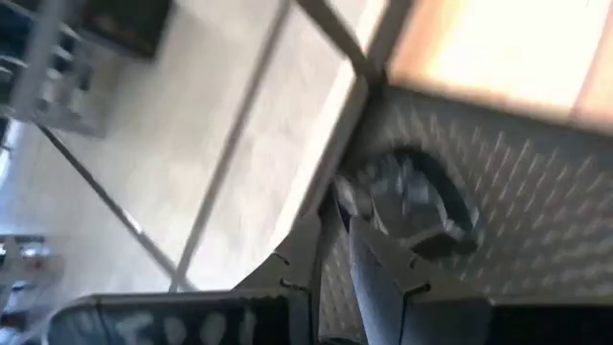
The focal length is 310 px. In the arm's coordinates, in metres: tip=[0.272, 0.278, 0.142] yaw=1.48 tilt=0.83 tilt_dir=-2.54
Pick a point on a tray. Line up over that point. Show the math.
Tray: at (546, 182)
Spot straight below the gripper: (435, 243)
Error right in the picture ~ 0.069 m
Error up in the picture ~ 0.034 m
Picture right, in the arm's axes = (cos(yaw), sin(yaw)) = (cos(1.48), sin(1.48)) = (0.091, 0.996)
Picture up, in the arm's axes = (-sin(yaw), cos(yaw)) = (-0.996, 0.091)
Move = error right * picture right + error up * picture up = 0.069 * (0.091, 0.996) + 0.034 * (-0.996, 0.091) = (-0.028, 0.072) m
New position = tip + move = (0.272, 0.278) + (-0.028, 0.072) = (0.244, 0.350) m
Distance to move = sqrt((-0.028)**2 + 0.072**2) = 0.077 m
Already lined up (within 0.02 m)? 0.077 >= 0.02, so no
